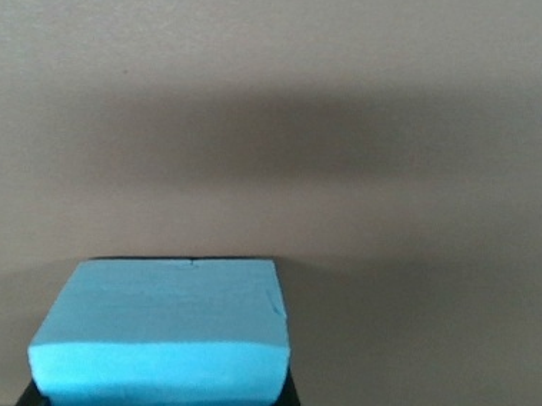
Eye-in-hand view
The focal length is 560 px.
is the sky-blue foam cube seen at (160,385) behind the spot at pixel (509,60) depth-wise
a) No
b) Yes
a
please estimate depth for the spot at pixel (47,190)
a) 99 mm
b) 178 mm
b
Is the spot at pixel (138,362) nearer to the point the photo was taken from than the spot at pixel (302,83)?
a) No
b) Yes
b
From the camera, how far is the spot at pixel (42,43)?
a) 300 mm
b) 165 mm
b
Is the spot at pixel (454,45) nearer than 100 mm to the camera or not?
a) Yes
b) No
b
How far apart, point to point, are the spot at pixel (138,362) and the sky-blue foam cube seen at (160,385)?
8 mm
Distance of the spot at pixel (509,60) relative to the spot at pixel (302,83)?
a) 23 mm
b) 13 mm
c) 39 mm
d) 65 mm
d
